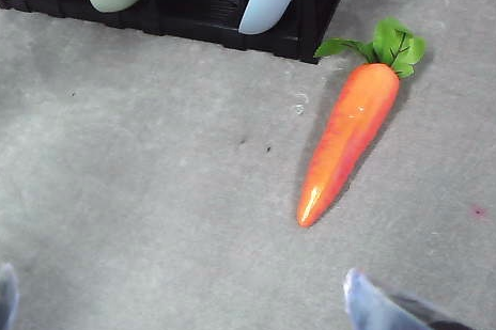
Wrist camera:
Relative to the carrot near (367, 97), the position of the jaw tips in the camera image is lower.
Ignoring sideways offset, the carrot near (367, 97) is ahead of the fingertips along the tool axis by 0.250 m.
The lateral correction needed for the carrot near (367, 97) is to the right.
